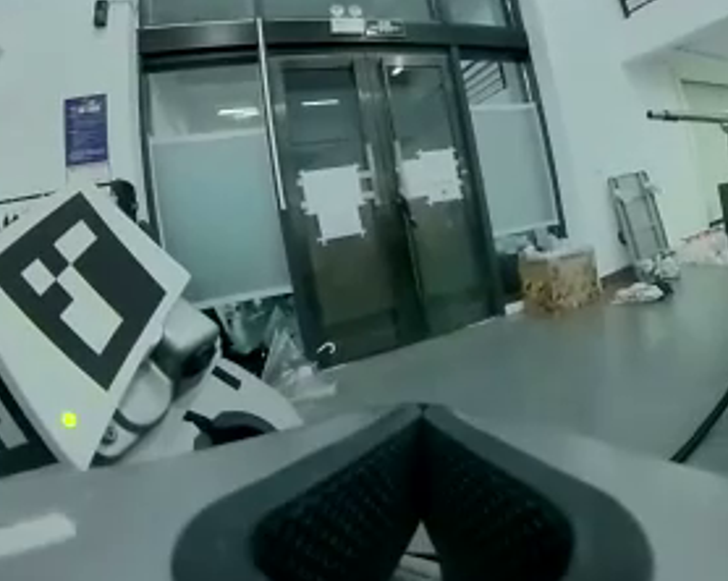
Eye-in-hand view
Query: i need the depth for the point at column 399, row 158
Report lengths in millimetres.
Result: 3049 mm.
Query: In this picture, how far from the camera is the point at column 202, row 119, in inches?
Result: 105.7 in.
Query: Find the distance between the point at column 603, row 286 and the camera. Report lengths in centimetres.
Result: 336.2 cm.
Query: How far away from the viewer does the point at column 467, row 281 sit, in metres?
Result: 3.332 m.
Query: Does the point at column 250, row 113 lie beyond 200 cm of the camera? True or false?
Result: True.
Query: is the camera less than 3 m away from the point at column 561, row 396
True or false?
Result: True.
